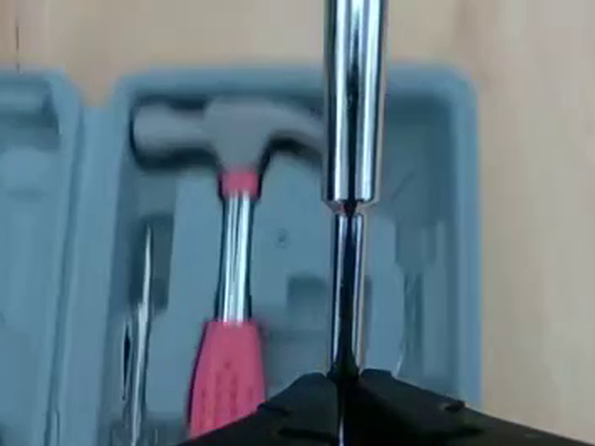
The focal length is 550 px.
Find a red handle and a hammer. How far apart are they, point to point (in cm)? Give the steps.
Red handle: pixel (228, 371), depth ~ 16.8 cm
Hammer: pixel (233, 131), depth ~ 18.4 cm
Gap in the image plane ~ 7.9 cm
Depth gap = 18.4 - 16.8 = 1.6 cm
Distance = sqrt(gap in the image plane**2 + depth gap**2) = sqrt(7.9**2 + 1.6**2) = 8.1 cm
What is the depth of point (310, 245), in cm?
17.9
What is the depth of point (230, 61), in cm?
20.0
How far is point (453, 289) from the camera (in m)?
0.180
